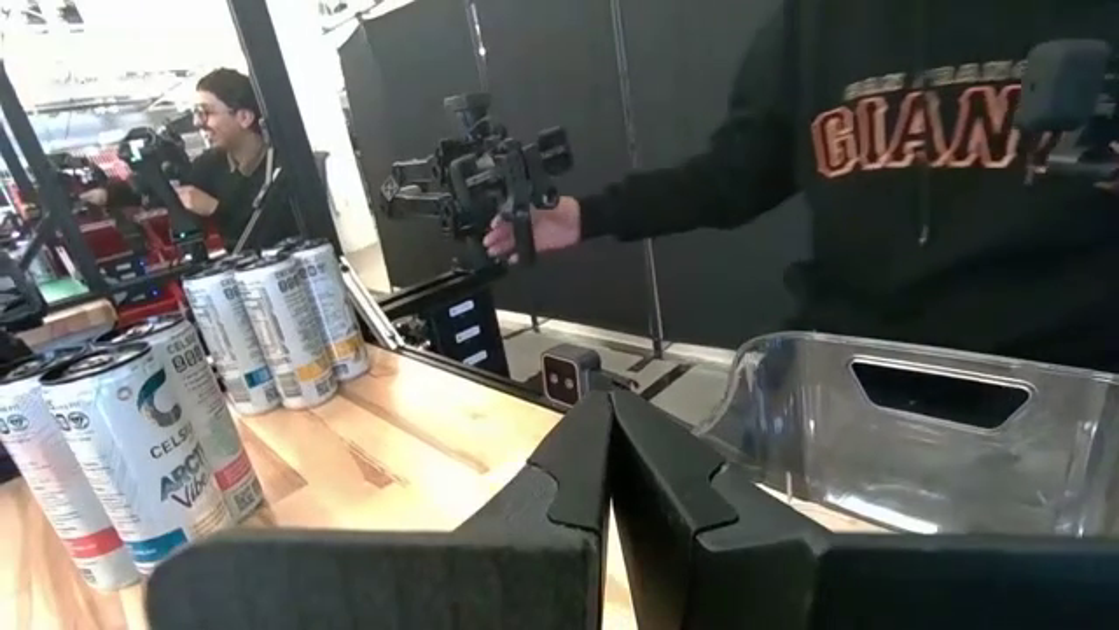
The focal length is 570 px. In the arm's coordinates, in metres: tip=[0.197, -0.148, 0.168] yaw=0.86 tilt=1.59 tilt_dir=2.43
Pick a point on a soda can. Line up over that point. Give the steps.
Soda can: pixel (114, 405)
Where the gripper would land: below the image
Error right in the image ≈ -0.276 m
Error up in the image ≈ 0.184 m
Image right, in the arm's axes = (cos(yaw), sin(yaw)) = (cos(0.86), sin(0.86)) = (0.652, 0.758)
Image up, in the arm's axes = (-sin(yaw), cos(yaw)) = (-0.758, 0.652)
Move = error right × image right + error up × image up = -0.276 × (0.652, 0.758) + 0.184 × (-0.758, 0.652) = (-0.319, -0.089) m
Target = tip + move = (0.197, -0.148) + (-0.319, -0.089) = (-0.122, -0.237) m
Length of the move = √((-0.319)² + (-0.089)²) = 0.331 m
Lined up to begin with (within 0.02 m)? 0.331 ≥ 0.02, so no
